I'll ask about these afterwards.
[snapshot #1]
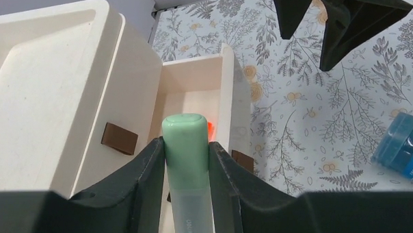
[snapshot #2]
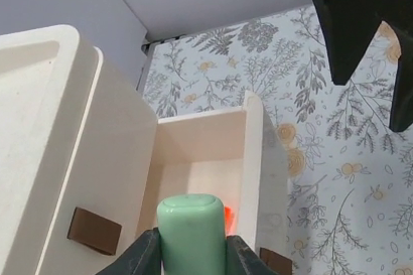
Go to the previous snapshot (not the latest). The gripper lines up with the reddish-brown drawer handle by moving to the left.
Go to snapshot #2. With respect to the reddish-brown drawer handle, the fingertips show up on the right side of the frame.
